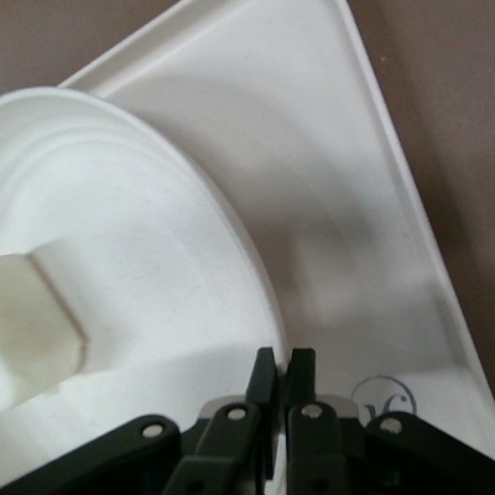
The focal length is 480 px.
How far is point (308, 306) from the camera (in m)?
0.181
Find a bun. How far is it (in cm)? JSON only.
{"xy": [6, 328], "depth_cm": 19.8}
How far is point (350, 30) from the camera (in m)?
0.160
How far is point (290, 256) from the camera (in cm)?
18.3
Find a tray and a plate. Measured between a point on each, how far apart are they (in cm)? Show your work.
Tray: at (339, 149), depth ~ 16.9 cm
Plate: at (105, 187), depth ~ 18.7 cm
Difference in the image plane ~ 9.2 cm
Depth difference = 18.7 - 16.9 = 1.8 cm
Total distance = sqrt(difference in the image plane**2 + depth difference**2) = sqrt(9.2**2 + 1.8**2) = 9.4 cm
